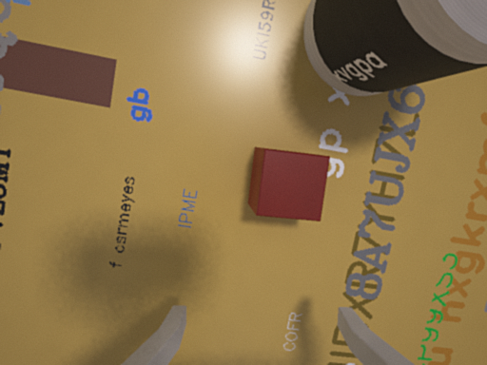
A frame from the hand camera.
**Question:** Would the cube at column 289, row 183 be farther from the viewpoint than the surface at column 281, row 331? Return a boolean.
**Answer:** False

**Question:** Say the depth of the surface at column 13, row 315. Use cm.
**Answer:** The surface at column 13, row 315 lies at roughly 17.5 centimeters from the camera.

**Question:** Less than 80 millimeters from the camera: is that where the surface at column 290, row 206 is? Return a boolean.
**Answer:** False

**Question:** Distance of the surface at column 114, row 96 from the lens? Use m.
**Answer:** Seen from the camera, the surface at column 114, row 96 lies at a depth of 0.167 meters.

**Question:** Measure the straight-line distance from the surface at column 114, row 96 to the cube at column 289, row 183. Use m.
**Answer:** As the crow flies, the surface at column 114, row 96 to the cube at column 289, row 183 is 0.094 meters.

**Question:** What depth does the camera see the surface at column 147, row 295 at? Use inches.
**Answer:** The camera sees the surface at column 147, row 295 at a depth of 7.1 inches.

